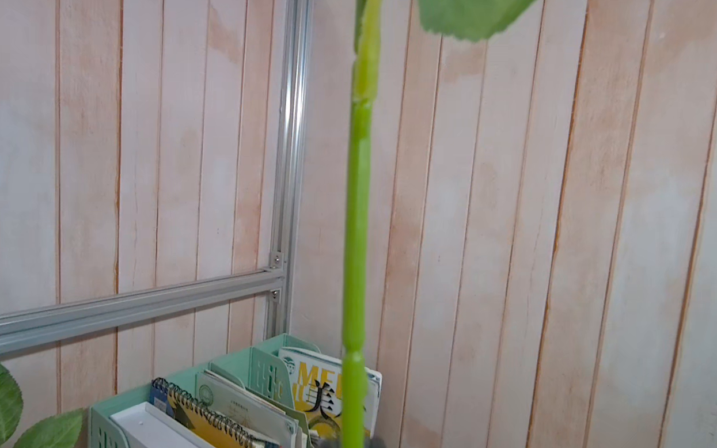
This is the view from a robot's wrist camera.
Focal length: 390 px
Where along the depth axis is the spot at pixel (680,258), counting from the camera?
17.4 inches
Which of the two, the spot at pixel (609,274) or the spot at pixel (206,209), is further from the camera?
the spot at pixel (206,209)
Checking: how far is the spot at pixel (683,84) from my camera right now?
17.3 inches
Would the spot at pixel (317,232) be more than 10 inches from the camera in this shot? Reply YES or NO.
YES
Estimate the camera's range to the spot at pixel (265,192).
26.4 inches
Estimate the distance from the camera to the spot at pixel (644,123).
18.0 inches
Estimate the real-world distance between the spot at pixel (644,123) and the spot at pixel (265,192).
21.3 inches
